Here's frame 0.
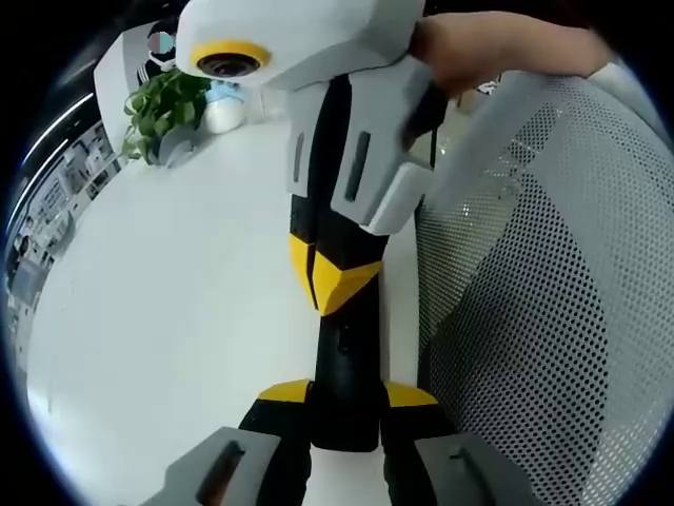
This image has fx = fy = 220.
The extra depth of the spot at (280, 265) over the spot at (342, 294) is 6.1 cm.
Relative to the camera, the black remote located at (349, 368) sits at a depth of 11.0 cm.
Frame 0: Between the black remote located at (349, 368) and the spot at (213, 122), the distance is 67.1 cm.
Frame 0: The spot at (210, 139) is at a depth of 43.6 cm.
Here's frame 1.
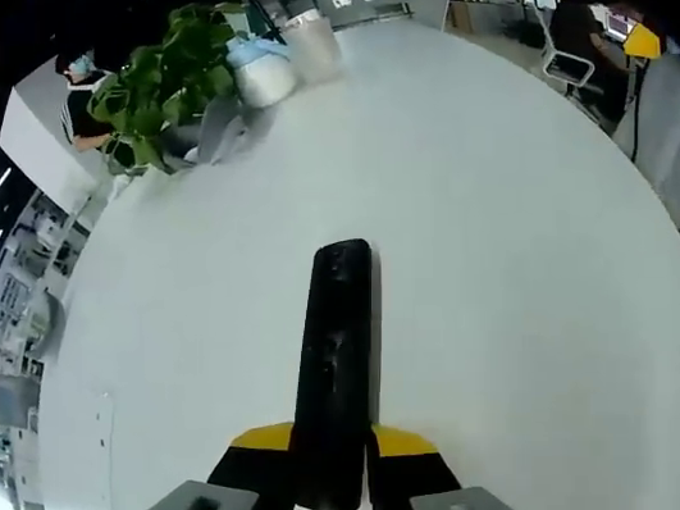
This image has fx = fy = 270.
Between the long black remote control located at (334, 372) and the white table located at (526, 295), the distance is 11.3 cm.
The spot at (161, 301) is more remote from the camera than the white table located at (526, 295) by 9.3 cm.
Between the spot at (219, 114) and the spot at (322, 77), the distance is 22.4 cm.
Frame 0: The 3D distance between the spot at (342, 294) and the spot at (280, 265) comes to 8.2 cm.
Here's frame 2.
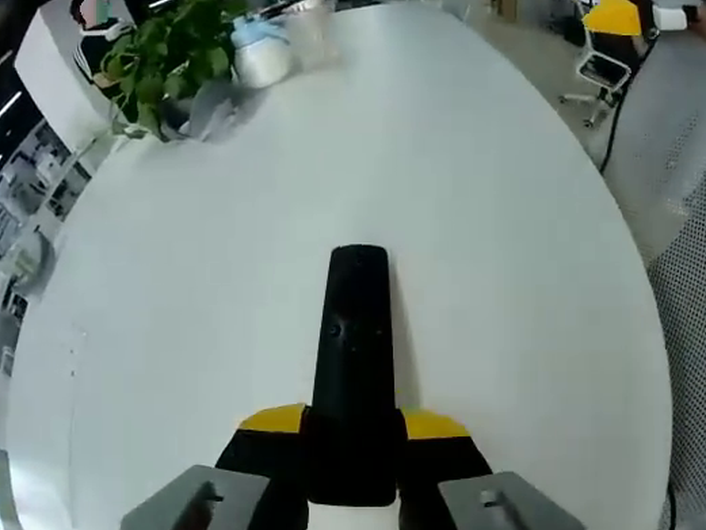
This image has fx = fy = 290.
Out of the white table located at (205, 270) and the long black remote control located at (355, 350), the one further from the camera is the white table.
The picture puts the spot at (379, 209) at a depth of 20.9 cm.
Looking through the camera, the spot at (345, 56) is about 47.1 cm away.
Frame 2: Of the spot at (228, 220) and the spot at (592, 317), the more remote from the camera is the spot at (228, 220).
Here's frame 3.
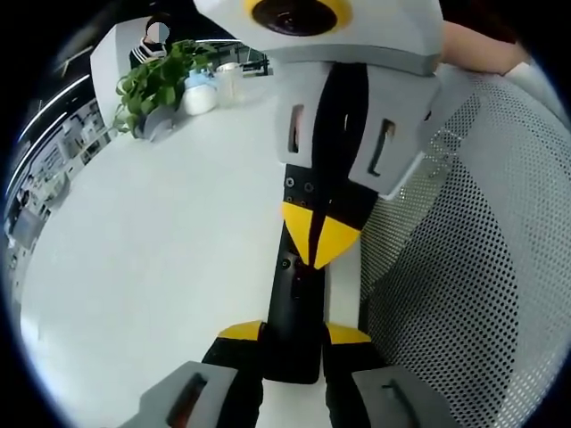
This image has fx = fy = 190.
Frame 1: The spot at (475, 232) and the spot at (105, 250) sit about 52.7 cm from each other.
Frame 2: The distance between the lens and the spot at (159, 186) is 31.4 cm.
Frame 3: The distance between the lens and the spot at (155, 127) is 38.4 cm.
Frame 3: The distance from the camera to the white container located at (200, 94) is 44.7 cm.
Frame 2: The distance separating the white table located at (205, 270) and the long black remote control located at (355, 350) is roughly 16.7 cm.
